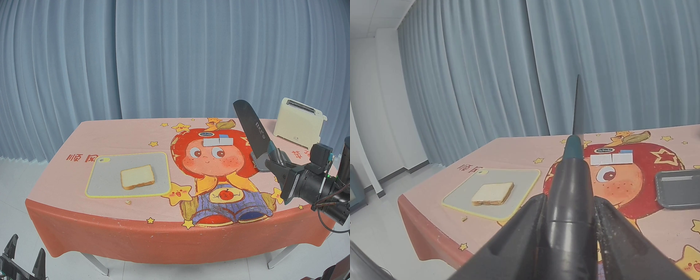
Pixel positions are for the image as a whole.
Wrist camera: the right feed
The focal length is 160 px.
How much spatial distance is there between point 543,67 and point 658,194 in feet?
3.626

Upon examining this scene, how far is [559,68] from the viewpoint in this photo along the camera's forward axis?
1077 millimetres

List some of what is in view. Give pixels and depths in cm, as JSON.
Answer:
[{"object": "knife handle", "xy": [571, 205], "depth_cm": 6.7}, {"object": "dark grey tray", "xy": [695, 187], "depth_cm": 19.5}, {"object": "bread", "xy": [492, 193], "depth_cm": 42.0}]

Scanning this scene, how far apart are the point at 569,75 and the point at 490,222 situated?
1022mm

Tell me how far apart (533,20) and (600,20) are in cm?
49.1

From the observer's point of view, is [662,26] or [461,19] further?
[461,19]

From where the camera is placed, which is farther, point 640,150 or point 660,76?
point 660,76

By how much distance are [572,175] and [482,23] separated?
170.7 cm

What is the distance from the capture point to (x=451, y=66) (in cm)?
178.4

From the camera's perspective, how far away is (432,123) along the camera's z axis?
2604 millimetres

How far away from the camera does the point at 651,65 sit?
70.8 centimetres

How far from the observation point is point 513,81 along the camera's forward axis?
1.330m

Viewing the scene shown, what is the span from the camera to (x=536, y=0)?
949 millimetres

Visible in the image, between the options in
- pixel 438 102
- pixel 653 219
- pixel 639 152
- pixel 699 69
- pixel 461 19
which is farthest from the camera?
pixel 438 102

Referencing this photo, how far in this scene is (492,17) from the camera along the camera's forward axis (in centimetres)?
122.9

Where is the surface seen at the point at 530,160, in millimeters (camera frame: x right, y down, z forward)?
(19, 71, 568)

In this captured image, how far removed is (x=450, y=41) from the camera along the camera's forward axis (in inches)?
65.36

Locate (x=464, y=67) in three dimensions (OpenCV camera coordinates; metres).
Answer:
(-0.690, -0.750, 1.667)
